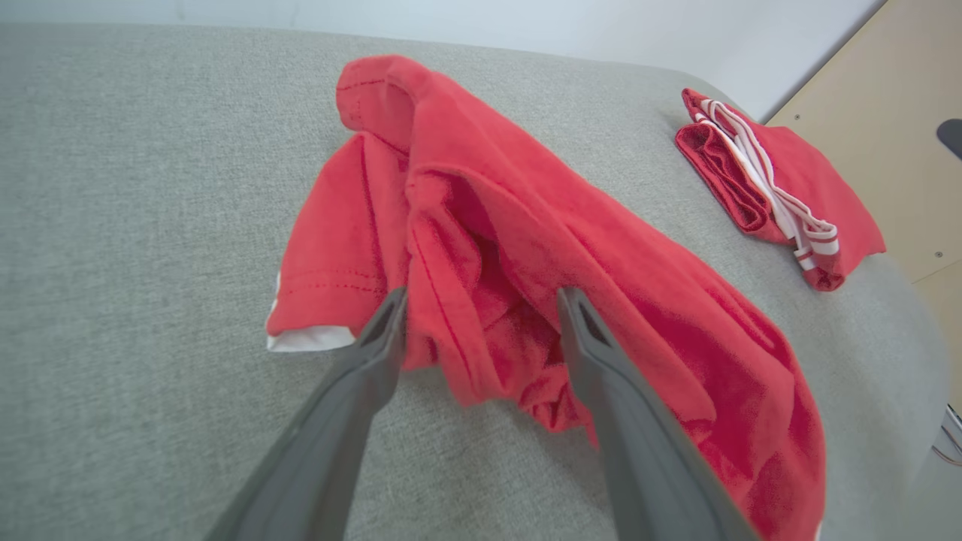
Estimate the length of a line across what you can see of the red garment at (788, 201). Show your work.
True size ≈ 17.1 cm
Endpoints: (703, 95), (848, 274)
Size in pixels = √((848 - 703)² + (274 - 95)²) = 230 px
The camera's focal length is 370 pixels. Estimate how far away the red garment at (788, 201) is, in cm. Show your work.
Distance from the camera = focal length · true size / size in pixels = 370 · 17.1 / 230 = 27.5 cm
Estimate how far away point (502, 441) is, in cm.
12.9
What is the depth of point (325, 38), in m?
0.247
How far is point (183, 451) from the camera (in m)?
0.098
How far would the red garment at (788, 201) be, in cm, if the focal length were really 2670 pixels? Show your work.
Distance from the camera = focal length · true size / size in pixels = 2670 · 17.1 / 230 = 198.5 cm
